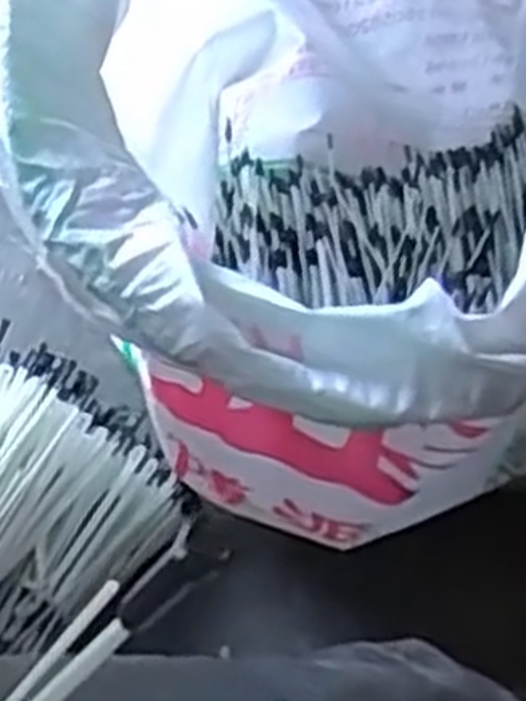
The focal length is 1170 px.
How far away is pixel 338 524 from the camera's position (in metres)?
0.871

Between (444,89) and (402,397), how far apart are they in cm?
53.9

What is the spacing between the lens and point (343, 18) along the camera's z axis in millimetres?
895

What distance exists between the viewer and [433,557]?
0.985 meters

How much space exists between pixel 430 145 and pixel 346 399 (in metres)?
0.639

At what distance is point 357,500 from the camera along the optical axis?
826mm

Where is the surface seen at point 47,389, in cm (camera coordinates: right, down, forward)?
(-17.5, 3.1, 95.4)

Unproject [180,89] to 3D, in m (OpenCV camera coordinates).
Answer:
(-0.072, -0.229, 1.005)

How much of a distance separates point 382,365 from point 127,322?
0.121 metres

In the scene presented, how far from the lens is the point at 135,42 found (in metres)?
0.936

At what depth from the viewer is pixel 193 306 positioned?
0.523m

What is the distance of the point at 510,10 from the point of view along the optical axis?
0.862m

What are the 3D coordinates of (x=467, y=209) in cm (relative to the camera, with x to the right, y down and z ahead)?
(18.8, -13.0, 106.9)

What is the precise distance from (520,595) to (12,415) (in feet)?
1.420

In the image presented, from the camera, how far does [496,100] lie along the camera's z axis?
1.045 meters

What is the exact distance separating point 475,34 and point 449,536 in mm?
411

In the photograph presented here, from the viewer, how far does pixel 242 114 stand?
1056 millimetres
